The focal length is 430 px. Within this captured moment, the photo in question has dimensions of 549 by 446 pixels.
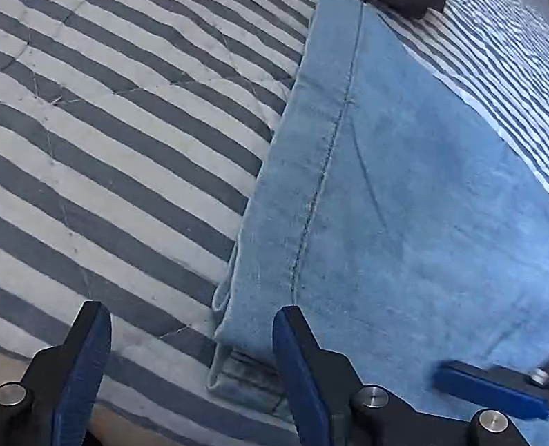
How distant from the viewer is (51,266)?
142 mm

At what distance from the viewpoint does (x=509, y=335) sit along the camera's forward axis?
0.815 ft

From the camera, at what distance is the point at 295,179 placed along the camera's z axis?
0.658 ft

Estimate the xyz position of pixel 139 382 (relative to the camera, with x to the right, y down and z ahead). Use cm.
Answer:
(-4.8, 6.1, 14.5)

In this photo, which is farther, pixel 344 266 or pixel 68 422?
pixel 344 266

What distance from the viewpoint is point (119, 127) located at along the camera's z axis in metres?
0.175

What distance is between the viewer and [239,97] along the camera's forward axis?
21.4 cm

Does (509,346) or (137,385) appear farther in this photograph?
(509,346)

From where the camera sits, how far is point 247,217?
0.183 metres

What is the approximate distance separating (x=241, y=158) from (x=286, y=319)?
10.7 cm

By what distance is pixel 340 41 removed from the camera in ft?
0.818

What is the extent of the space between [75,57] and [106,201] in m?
0.077

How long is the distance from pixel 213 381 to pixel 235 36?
0.185 meters

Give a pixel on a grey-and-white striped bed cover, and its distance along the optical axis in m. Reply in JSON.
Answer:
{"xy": [52, 117], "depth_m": 0.161}

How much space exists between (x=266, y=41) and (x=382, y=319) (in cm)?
17.1

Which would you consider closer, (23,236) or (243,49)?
(23,236)

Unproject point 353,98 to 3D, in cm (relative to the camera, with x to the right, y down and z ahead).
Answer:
(4.8, -7.0, 23.6)

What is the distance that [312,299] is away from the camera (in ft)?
0.599
